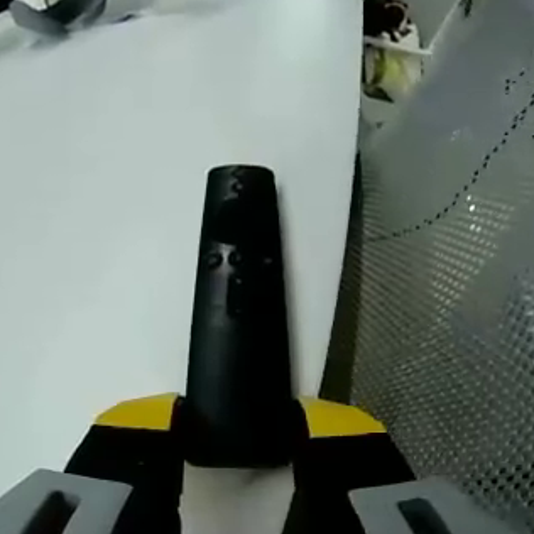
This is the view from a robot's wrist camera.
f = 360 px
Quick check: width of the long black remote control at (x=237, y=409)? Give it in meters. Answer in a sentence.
To grasp the long black remote control at (x=237, y=409), the gripper must open about 0.035m.

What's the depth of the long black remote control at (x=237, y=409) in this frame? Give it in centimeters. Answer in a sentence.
In this image, the depth of the long black remote control at (x=237, y=409) is roughly 10.5cm.

